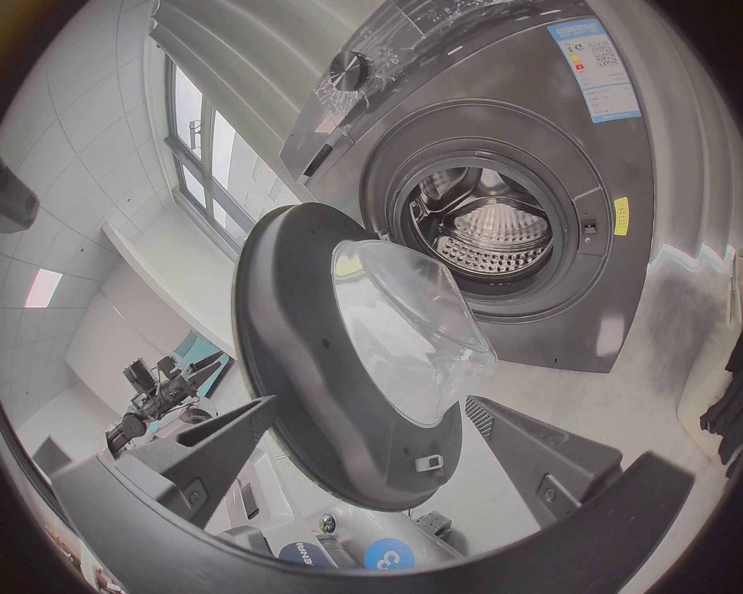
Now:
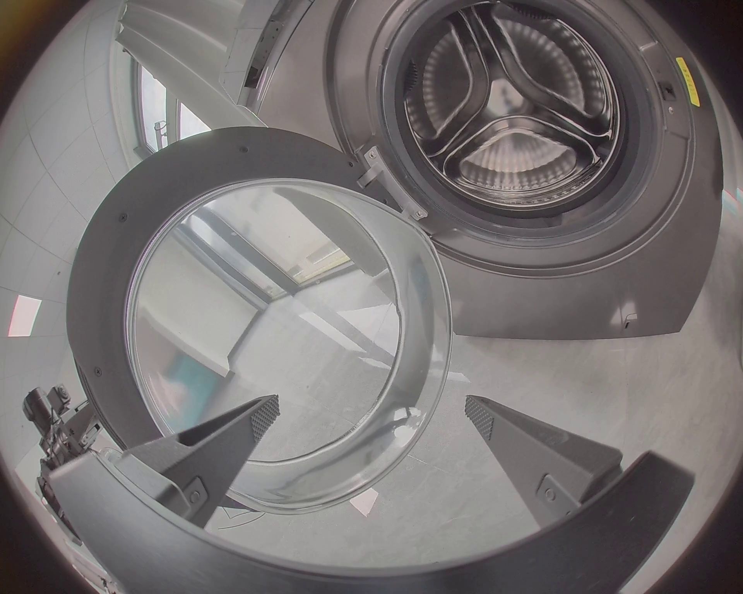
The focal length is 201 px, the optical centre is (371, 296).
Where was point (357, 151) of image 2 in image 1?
[377, 232]
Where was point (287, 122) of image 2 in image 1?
[333, 203]
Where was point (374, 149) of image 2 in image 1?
[387, 235]
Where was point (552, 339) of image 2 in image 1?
[503, 359]
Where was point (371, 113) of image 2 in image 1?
[387, 221]
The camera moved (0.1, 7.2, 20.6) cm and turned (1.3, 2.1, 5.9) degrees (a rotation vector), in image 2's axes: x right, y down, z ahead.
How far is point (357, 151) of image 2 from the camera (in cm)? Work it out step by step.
Same point in image 1: (377, 232)
Lens distortion: too large to triangulate
Depth by eye ≈ 25.1 cm
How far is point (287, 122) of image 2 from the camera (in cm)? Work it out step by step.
Same point in image 1: (333, 203)
Lens distortion: too large to triangulate
Depth by eye ≈ 23.5 cm
